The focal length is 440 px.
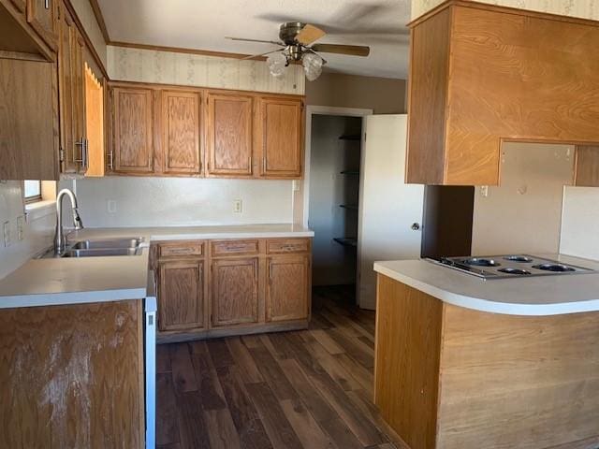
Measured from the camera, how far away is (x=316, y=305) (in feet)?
15.6

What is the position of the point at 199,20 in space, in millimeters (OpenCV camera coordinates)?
(-666, -1366, 2971)

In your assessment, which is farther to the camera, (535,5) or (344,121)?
(344,121)

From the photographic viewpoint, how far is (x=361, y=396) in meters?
2.77

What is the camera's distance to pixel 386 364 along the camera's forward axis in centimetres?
238

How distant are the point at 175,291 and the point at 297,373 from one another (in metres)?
1.19

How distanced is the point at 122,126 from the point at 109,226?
0.87 meters

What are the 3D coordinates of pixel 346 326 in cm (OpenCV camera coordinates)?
(43, 94, 409)

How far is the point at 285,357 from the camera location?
11.0 feet

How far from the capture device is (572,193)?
9.06 feet

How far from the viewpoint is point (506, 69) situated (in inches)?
79.5

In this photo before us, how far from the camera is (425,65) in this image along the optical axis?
2121 millimetres

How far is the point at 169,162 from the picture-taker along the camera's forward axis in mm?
3744

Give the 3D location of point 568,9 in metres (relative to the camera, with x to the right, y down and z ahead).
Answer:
(1.27, -1.02, 2.10)

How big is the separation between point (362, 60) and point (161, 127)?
6.13ft

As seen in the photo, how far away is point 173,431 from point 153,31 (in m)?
2.68

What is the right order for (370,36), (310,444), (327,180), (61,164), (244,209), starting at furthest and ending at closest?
(327,180)
(244,209)
(370,36)
(310,444)
(61,164)

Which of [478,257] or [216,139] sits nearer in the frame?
[478,257]

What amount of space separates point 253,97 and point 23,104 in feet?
7.76

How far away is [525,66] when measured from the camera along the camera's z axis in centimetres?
204

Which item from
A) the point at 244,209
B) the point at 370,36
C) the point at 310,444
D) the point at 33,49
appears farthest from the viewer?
the point at 244,209

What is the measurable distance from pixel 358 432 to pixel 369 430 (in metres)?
0.06

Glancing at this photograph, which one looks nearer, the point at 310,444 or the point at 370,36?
the point at 310,444
